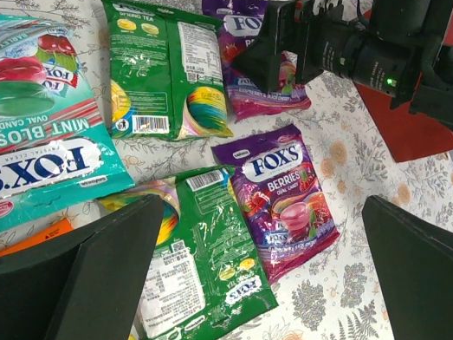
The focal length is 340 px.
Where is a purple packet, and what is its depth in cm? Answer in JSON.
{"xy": [276, 184], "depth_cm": 41.6}
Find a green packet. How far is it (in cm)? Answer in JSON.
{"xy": [166, 81], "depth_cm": 35.3}
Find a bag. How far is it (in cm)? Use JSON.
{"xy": [55, 160], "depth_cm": 27.8}
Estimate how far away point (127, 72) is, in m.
0.330
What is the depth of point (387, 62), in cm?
32.7
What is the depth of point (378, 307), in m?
0.510
